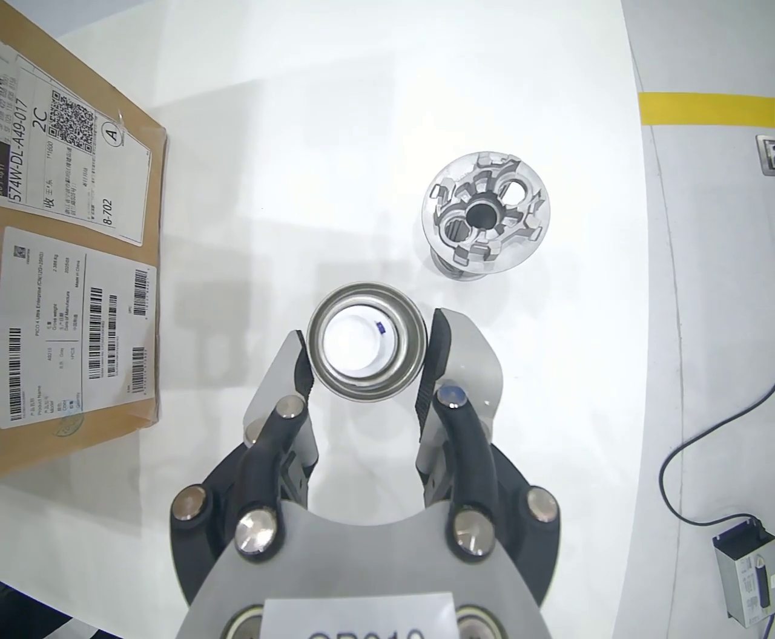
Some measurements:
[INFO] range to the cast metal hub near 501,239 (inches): 5.3
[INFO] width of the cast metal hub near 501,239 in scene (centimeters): 5.8
